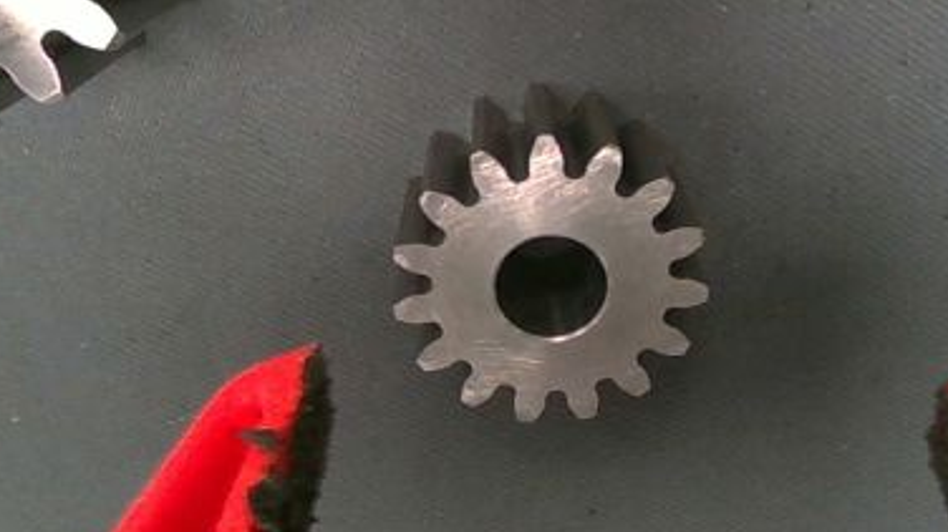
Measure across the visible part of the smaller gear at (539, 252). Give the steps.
True size ≈ 4.1 cm
Endpoints: (394, 259), (699, 246)
Size in the image = √((699 - 394)² + (259 - 246)²) = 305 px
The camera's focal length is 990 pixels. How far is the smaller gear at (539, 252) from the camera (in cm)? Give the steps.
Distance from the camera = focal length · true size / size in the image = 990 · 4.1 / 305 = 13.3 cm
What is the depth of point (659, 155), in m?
0.140
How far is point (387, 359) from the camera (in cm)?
16.4
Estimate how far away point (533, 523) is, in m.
0.178
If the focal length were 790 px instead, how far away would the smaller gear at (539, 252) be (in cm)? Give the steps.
Distance from the camera = focal length · true size / size in the image = 790 · 4.1 / 305 = 10.6 cm
